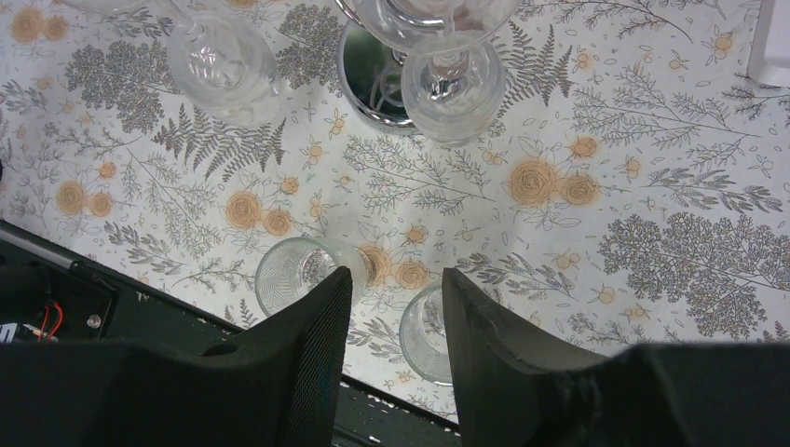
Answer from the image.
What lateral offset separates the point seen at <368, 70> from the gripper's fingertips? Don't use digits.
One inch to the left.
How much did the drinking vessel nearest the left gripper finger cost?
The photo cannot show that.
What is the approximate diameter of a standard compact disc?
A standard compact disc is 12 centimetres in diameter.
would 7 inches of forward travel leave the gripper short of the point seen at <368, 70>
Yep.
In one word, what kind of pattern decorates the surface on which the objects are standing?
Floral
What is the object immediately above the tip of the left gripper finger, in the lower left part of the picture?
A clear drinking glass
